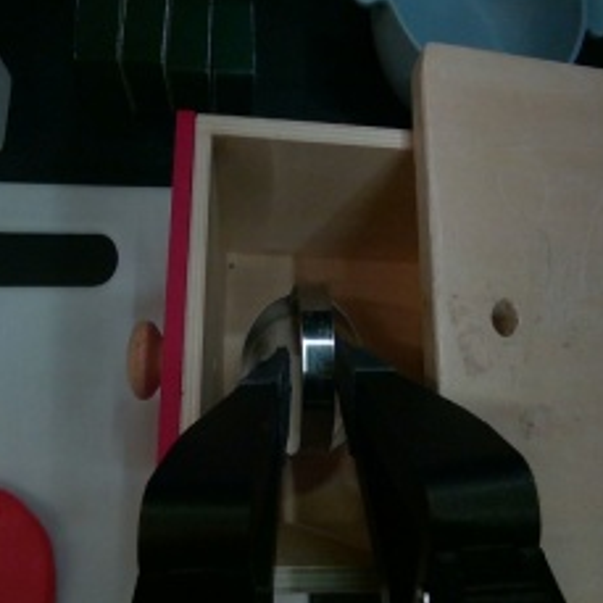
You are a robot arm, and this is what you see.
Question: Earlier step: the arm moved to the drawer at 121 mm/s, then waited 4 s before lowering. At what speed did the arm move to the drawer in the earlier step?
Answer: 121 mm/s

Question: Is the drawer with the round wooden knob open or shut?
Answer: open

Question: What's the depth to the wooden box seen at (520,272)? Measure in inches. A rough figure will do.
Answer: 5

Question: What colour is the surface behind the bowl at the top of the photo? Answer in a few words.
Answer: black or very dark

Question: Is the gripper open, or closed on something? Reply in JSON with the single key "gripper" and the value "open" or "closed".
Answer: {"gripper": "closed"}

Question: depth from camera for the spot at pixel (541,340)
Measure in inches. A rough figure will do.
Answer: 5

